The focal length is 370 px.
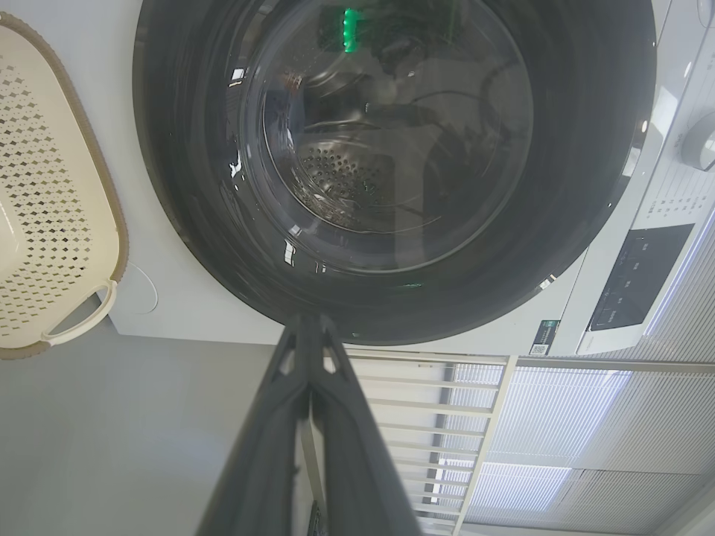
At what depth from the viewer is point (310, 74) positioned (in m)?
0.35

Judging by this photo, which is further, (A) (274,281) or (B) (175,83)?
(A) (274,281)

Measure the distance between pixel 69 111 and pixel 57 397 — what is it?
38.0 cm

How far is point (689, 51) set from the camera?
0.999 ft

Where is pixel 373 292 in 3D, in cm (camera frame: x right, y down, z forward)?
(1.8, 2.9, 42.9)

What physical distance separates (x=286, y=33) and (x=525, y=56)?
213 millimetres

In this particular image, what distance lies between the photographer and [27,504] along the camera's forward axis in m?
0.40

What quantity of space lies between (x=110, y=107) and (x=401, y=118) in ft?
1.00

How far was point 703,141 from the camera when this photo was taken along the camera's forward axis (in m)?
0.34

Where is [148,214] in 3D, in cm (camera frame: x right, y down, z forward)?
(-25.5, -6.5, 41.6)

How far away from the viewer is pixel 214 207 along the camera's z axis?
36.7 cm

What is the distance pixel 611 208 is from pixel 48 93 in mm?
563

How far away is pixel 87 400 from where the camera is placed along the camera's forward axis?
0.51 metres

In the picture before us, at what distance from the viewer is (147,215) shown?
0.42 m

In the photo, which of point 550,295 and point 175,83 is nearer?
point 175,83

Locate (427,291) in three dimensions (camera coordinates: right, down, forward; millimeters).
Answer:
(79, 27, 428)

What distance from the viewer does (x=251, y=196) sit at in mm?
384

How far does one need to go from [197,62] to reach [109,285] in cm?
26.4

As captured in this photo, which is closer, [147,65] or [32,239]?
[147,65]

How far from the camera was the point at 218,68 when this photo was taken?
1.004 feet

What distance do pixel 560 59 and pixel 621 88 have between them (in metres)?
0.05
